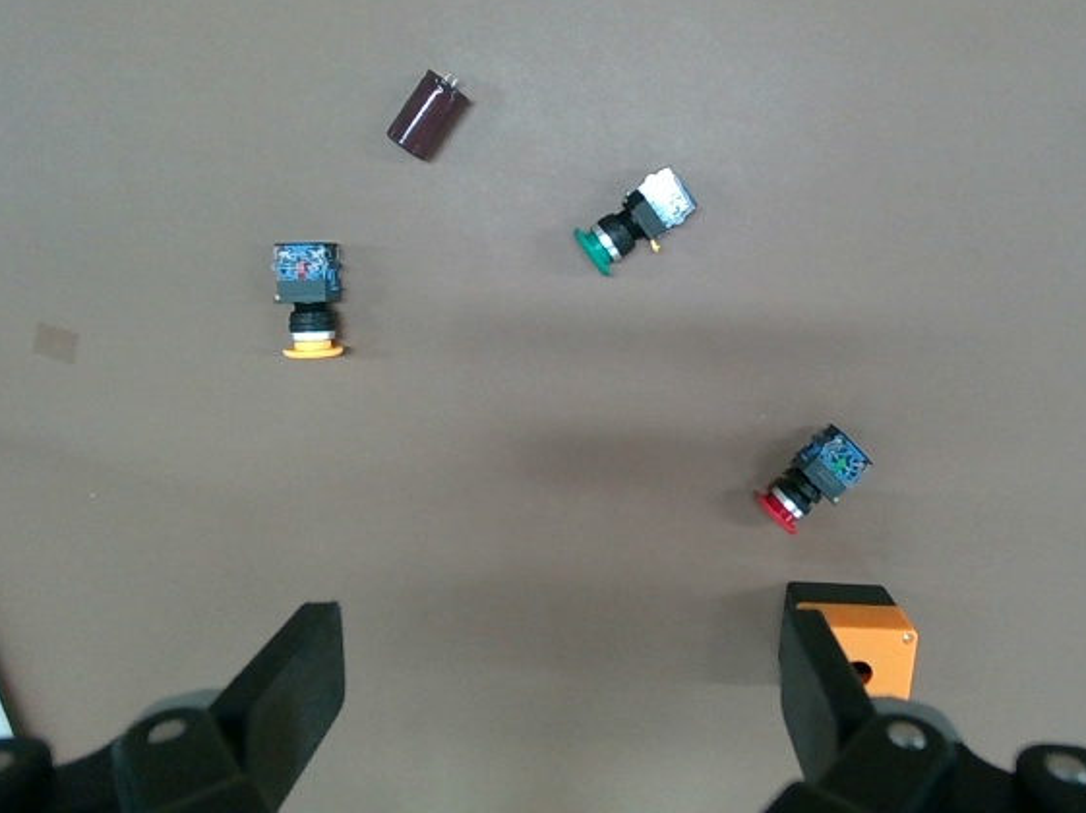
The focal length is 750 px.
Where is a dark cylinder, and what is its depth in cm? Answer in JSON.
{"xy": [434, 105], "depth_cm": 47.8}
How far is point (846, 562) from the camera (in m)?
0.56
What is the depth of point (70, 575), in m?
0.57
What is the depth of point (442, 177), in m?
0.51
